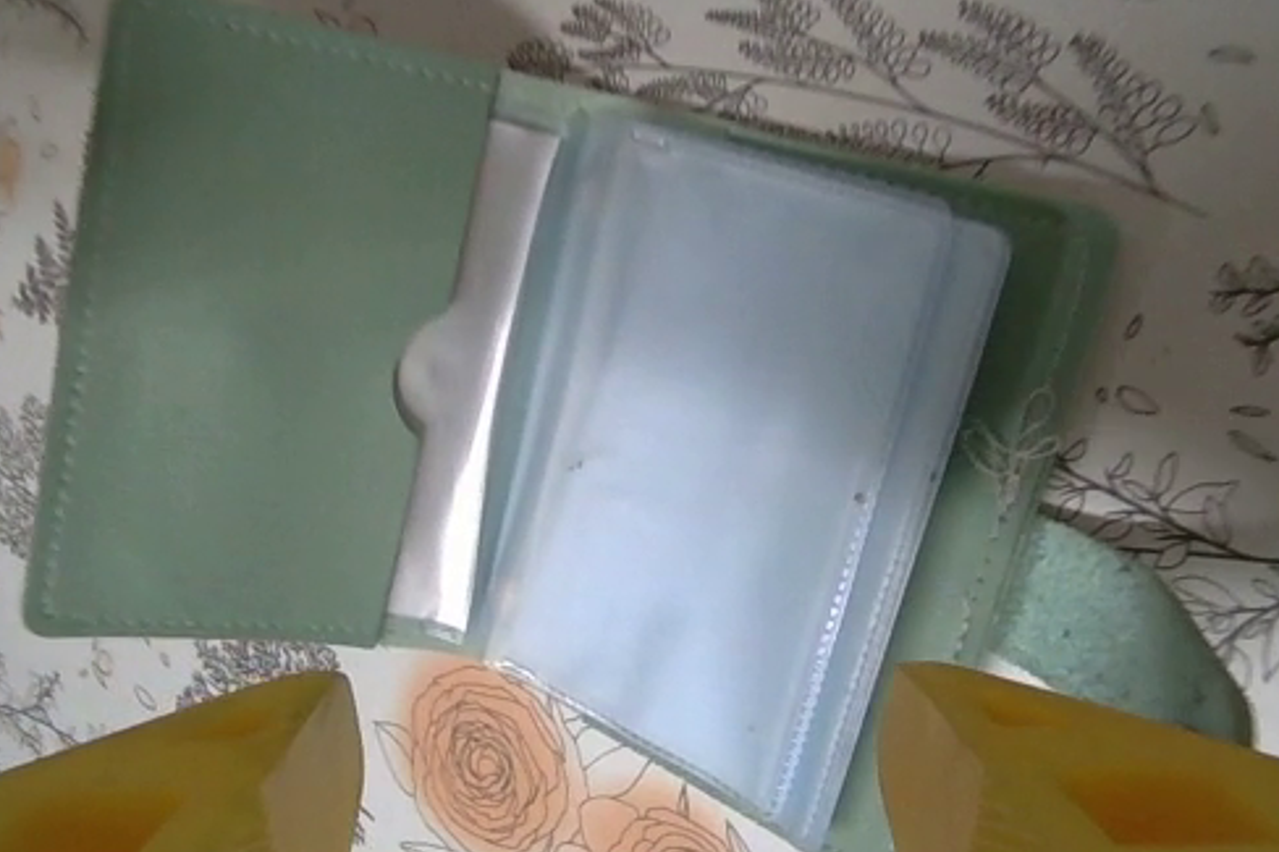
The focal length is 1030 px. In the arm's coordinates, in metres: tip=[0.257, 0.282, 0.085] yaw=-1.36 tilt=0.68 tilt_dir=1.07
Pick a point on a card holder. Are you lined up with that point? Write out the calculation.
Card holder: at (549, 457)
Where the gripper would land if lowered straight down: (860, 553)
Offset right in the picture ≈ -0.056 m
Offset up in the picture ≈ 0.011 m
Picture right, in the arm's axes = (cos(yaw), sin(yaw)) = (cos(-1.36), sin(-1.36)) = (0.209, -0.978)
Picture up, in the arm's axes = (-sin(yaw), cos(yaw)) = (0.978, 0.209)
Move = offset right * picture right + offset up * picture up = -0.056 * (0.209, -0.978) + 0.011 * (0.978, 0.209) = (-0.001, 0.057) m
Target = tip + move = (0.257, 0.282) + (-0.001, 0.057) = (0.256, 0.339) m
Distance to move = sqrt((-0.001)^2 + 0.057^2) = 0.057 m
Lined up (within 0.02 m)? 0.057 >= 0.02, so no
